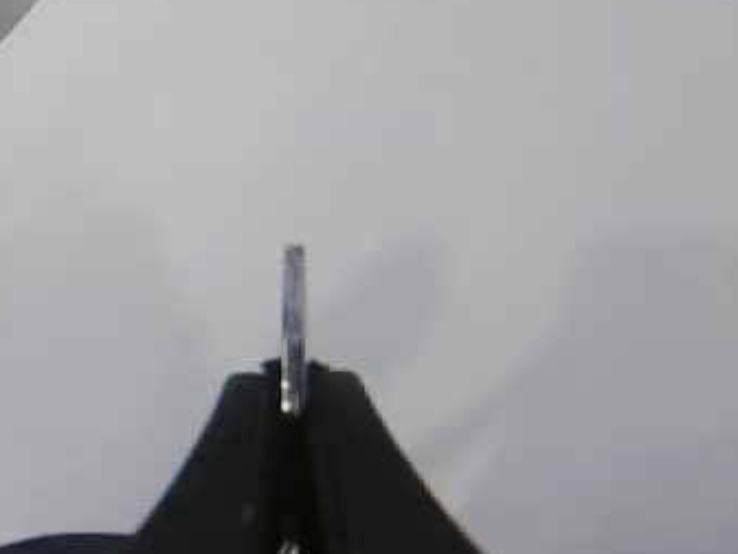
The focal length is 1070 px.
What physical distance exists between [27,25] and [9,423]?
1.077 ft

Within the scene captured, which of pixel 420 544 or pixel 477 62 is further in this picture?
pixel 477 62

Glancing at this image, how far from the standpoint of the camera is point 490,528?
15.35 inches

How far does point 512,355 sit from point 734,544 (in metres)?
0.11

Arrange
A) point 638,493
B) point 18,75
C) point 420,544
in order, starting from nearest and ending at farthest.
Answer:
point 420,544 → point 638,493 → point 18,75

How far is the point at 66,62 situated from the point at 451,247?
0.34 metres

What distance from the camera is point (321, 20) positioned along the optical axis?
592mm

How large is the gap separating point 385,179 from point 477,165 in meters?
0.05

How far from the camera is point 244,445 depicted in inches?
3.85

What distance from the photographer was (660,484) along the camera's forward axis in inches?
14.78

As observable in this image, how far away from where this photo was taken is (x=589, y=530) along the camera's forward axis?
14.80 inches

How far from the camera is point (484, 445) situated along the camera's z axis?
1.342 ft

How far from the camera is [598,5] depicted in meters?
0.51

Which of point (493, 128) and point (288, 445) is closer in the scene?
point (288, 445)

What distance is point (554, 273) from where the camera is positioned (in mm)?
438

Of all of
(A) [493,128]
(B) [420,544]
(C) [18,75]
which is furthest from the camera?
(C) [18,75]

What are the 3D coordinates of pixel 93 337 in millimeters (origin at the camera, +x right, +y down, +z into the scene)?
(-137, 30, 529)

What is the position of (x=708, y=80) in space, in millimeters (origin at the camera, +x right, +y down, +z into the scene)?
(142, -83, 460)

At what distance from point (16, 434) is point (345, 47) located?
260mm

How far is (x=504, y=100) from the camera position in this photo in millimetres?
503

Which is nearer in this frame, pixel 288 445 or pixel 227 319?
pixel 288 445

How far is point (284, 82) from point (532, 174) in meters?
0.17

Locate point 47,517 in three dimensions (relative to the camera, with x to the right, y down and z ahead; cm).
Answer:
(-14.2, 10.6, 47.6)
